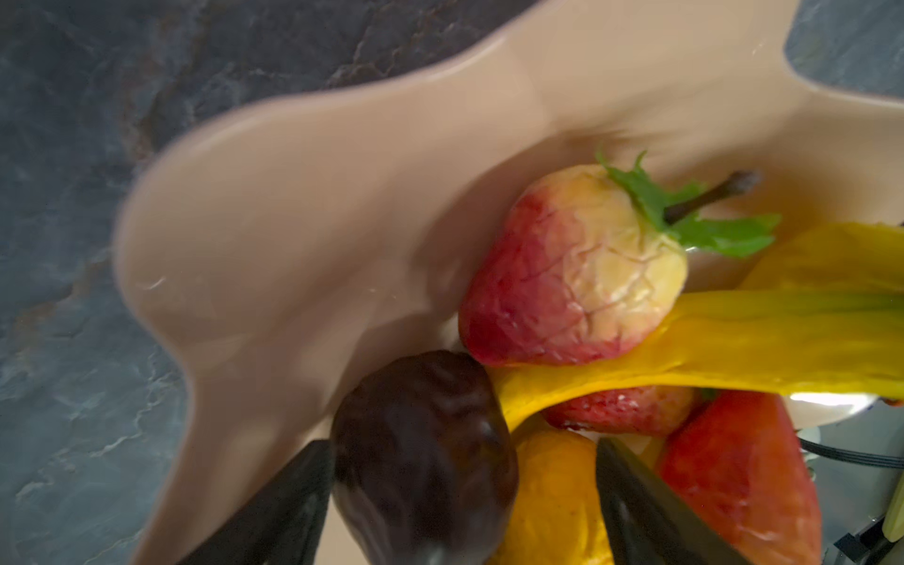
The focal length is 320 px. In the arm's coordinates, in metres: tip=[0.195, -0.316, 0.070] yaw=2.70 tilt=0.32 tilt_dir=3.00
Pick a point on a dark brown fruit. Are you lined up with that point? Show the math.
Dark brown fruit: pixel (426, 454)
Going straight down, the gripper lands at: (454, 458)
Error right in the picture ≈ -0.009 m
Error up in the picture ≈ 0.010 m
Picture right, in the arm's axes = (cos(yaw), sin(yaw)) = (cos(2.70), sin(2.70)) = (-0.904, 0.427)
Picture up, in the arm's axes = (-sin(yaw), cos(yaw)) = (-0.427, -0.904)
Move = error right · picture right + error up · picture up = -0.009 · (-0.904, 0.427) + 0.010 · (-0.427, -0.904) = (0.004, -0.013) m
Target = tip + move = (0.195, -0.316) + (0.004, -0.013) = (0.199, -0.329) m
Length of the move = √(0.004² + (-0.013)²) = 0.014 m
Lined up (within 0.02 m)? 0.014 < 0.02, so yes
